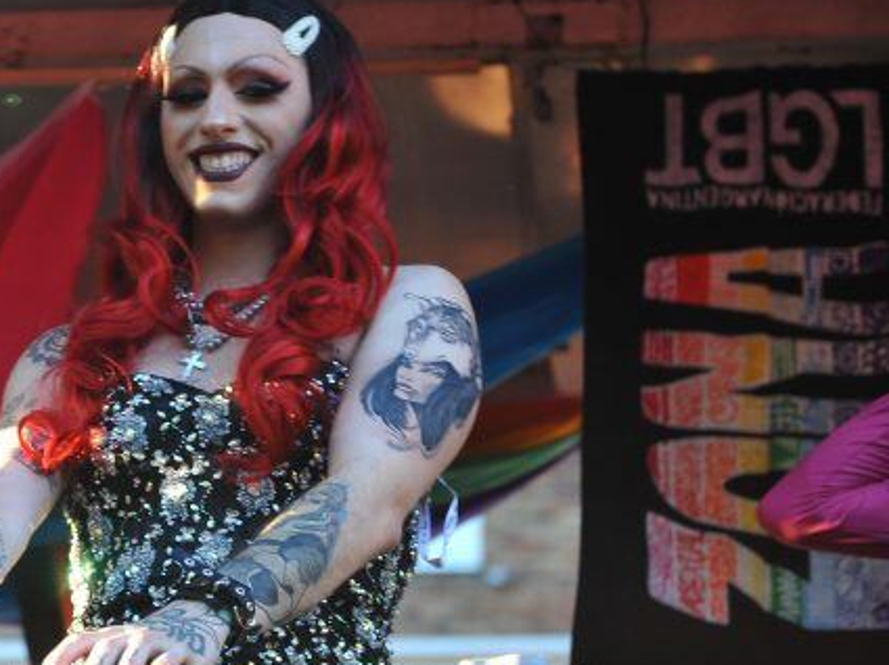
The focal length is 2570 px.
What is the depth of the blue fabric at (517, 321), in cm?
588.3
